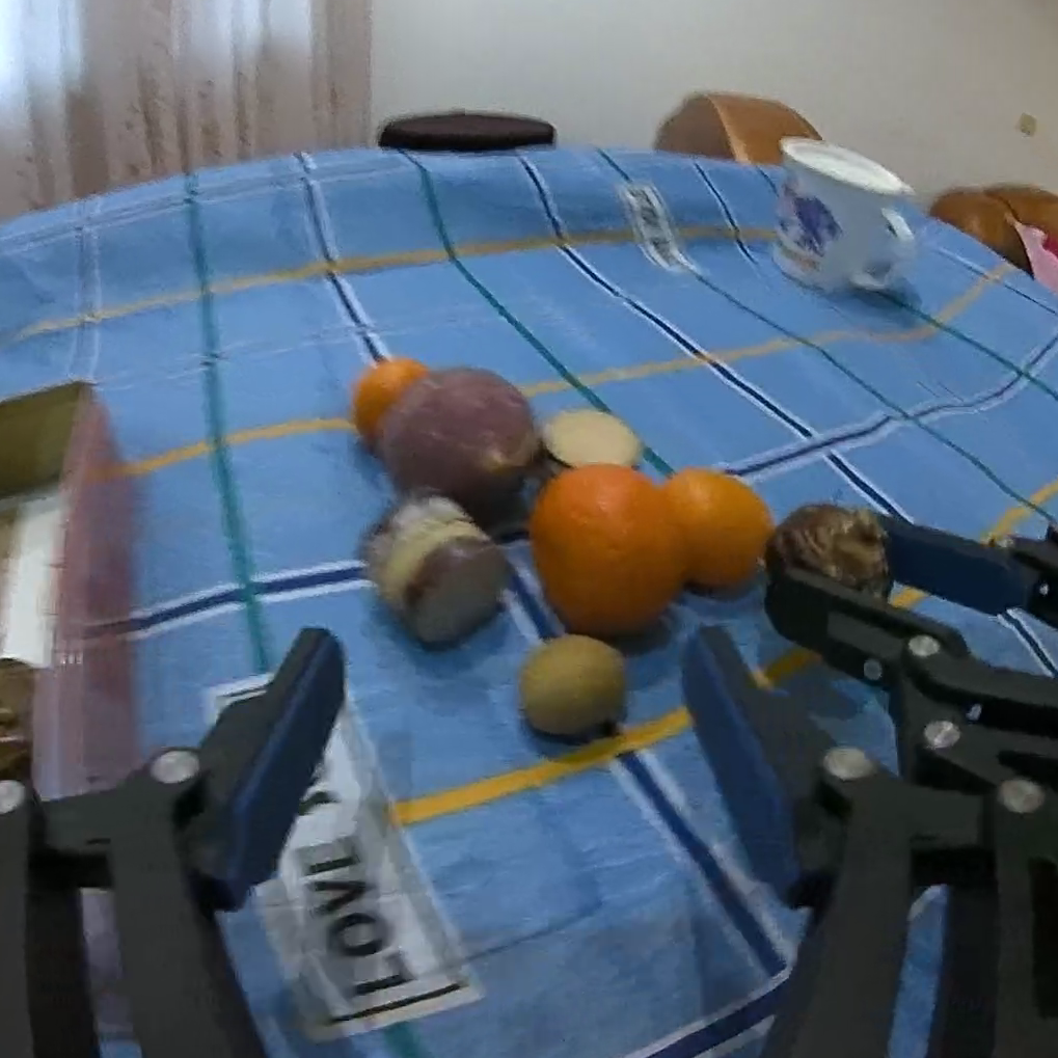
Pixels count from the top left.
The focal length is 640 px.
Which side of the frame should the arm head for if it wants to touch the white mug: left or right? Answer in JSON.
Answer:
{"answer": "right"}
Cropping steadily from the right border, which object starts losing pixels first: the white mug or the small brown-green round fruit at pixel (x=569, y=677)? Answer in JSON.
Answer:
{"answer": "the white mug"}
